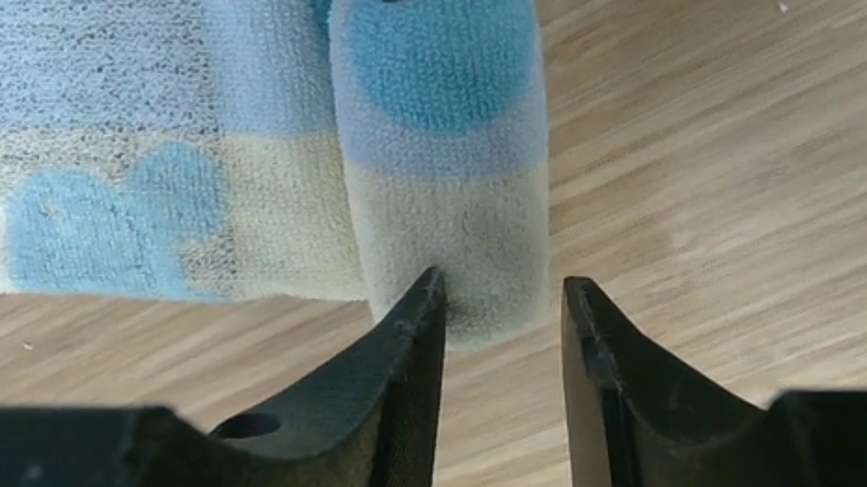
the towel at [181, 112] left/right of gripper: left
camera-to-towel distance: 0.16 m
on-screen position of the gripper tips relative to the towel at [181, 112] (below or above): below
